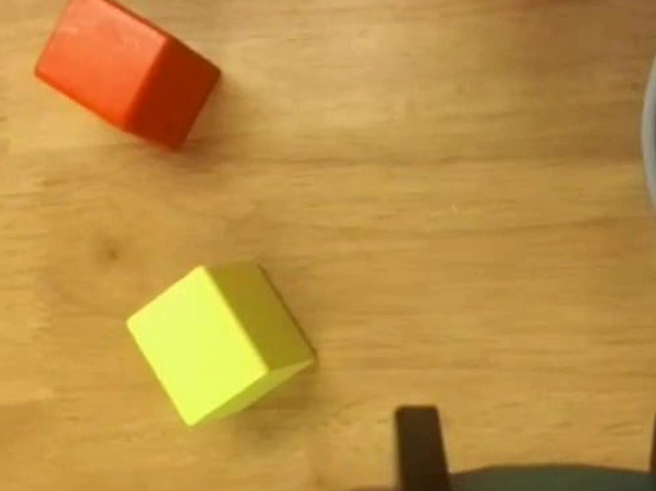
Input: Is the red block at 128,68 narrow enough for gripper fingers that max out at 4 centimetres? Yes or no?
Output: yes
Input: On screen, must the red block at 128,68 move down or up to reach the yellow block at 214,345?
Output: down
